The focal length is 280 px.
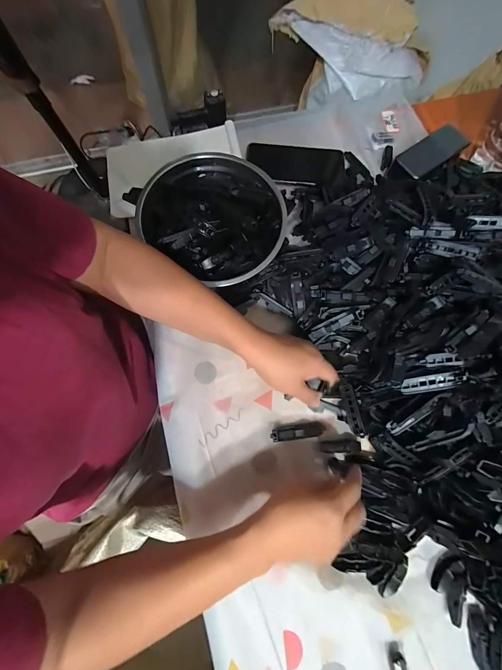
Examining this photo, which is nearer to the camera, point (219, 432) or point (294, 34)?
point (219, 432)

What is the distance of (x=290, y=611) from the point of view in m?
0.324

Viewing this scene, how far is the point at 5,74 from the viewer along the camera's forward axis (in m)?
0.640

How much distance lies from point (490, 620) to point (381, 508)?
17.6 centimetres

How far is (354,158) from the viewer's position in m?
0.478

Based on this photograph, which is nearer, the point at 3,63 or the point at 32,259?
the point at 32,259

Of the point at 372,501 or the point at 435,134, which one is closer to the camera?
the point at 372,501

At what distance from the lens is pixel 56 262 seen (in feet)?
0.864

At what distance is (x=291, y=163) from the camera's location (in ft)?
1.652

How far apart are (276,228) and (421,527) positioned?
426mm

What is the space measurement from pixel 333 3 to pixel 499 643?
53.77 inches

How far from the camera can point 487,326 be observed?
319 millimetres

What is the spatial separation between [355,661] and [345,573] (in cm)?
9.0

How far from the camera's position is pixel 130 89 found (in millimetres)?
1168

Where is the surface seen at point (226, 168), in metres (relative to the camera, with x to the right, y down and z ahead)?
(-0.036, -0.249, 0.417)

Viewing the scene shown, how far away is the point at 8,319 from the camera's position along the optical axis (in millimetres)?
199

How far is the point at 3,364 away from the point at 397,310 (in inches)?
15.99

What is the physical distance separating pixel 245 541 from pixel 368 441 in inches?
8.13

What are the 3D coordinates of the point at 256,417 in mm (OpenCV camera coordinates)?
(8, 113, 378)

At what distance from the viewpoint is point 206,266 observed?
396 mm

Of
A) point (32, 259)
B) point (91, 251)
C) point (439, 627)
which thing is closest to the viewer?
point (32, 259)

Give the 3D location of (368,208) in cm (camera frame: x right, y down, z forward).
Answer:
(17.2, -18.6, 40.9)

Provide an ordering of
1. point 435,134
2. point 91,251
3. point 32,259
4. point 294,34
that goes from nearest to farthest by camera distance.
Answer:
point 32,259 < point 91,251 < point 435,134 < point 294,34
